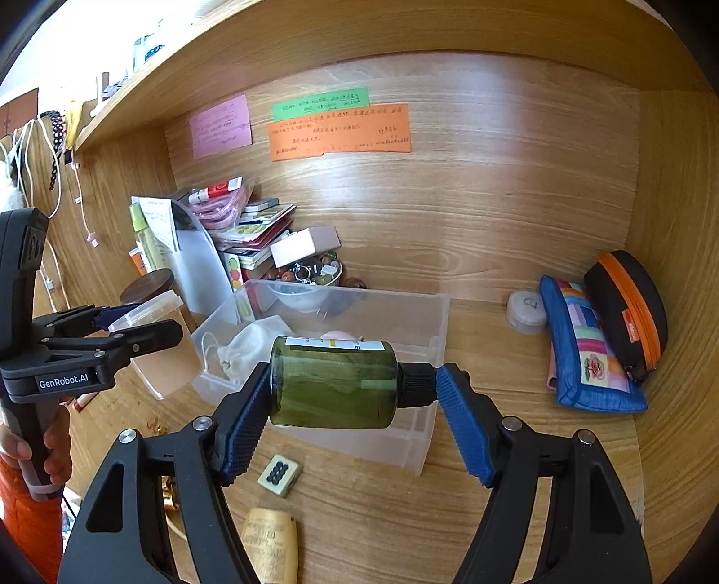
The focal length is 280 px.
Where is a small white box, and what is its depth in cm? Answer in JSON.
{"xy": [308, 242], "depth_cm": 34.9}
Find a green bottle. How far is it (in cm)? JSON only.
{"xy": [323, 382], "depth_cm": 9.8}
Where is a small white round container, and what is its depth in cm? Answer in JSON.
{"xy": [525, 307], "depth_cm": 31.9}
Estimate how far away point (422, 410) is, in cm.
25.2
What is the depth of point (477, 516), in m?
0.156
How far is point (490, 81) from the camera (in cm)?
21.6
